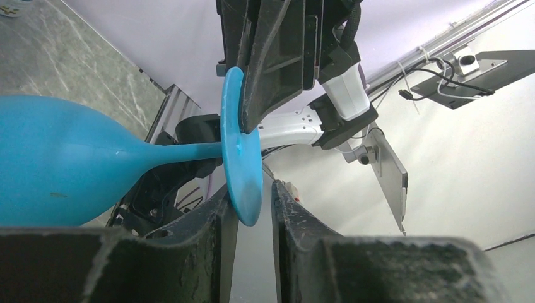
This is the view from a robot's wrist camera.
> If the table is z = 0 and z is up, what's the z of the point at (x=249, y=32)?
31.9 centimeters
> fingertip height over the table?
28.2 centimeters
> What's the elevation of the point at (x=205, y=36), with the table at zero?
14.5 centimeters
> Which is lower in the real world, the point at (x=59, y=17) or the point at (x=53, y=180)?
the point at (x=59, y=17)
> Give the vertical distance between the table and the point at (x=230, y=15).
31.5 centimeters
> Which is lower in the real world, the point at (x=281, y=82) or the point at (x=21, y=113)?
the point at (x=21, y=113)
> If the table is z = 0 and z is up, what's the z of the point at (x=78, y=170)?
23.1 centimeters
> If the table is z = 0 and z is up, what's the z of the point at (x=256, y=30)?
32.3 centimeters
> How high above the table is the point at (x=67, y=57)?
0.0 centimeters
